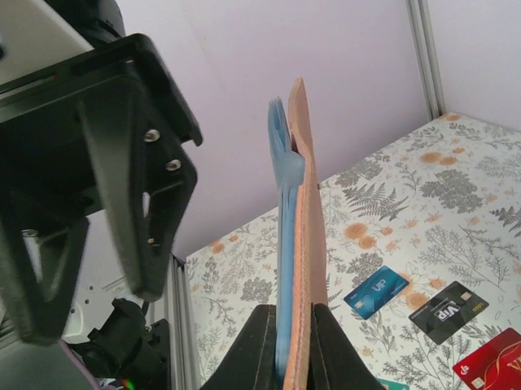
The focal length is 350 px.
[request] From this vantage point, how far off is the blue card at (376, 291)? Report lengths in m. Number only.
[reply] 0.511
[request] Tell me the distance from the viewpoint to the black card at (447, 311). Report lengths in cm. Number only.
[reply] 44.4
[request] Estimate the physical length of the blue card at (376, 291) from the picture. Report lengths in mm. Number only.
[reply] 86
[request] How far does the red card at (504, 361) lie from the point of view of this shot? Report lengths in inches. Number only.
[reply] 14.7
